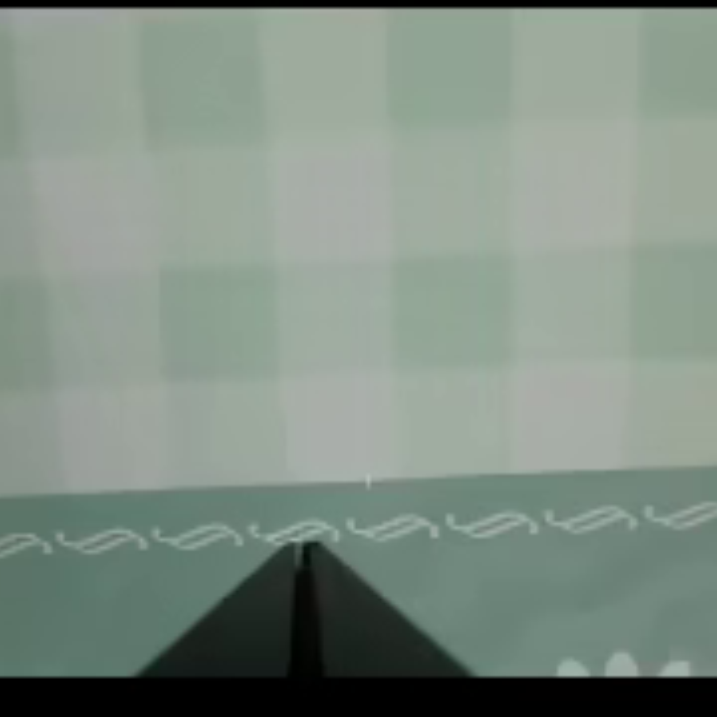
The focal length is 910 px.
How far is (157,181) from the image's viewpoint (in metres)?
0.316

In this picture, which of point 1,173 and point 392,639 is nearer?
point 392,639

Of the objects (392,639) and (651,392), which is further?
(651,392)

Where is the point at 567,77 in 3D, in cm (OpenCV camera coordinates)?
(7.0, -9.4, 31.7)

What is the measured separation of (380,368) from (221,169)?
90 millimetres

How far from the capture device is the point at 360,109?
31.5 cm

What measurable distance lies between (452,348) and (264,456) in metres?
0.079

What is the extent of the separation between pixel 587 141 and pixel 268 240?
0.114 m

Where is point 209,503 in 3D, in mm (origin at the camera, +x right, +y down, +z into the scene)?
(-56, 55, 340)

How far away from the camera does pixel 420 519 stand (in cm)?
34.6

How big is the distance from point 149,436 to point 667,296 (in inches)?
7.60

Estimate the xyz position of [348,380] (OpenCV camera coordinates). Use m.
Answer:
(-0.004, 0.008, 0.333)

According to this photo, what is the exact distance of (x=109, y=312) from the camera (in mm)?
323

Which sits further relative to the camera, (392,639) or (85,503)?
(85,503)

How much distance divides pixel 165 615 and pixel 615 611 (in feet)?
0.570

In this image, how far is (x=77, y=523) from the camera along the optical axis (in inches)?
13.34

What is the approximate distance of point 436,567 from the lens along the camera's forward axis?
13.77 inches

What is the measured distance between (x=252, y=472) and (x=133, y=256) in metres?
0.090

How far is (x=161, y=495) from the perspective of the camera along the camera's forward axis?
1.110 feet

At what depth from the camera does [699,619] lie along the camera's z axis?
358 millimetres

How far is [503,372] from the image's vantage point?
336mm
